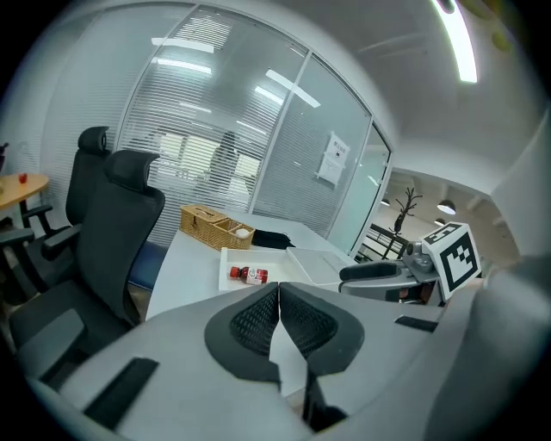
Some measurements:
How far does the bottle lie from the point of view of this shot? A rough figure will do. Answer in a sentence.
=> The distance from the camera to the bottle is 32 cm.
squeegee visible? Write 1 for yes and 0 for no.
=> 0
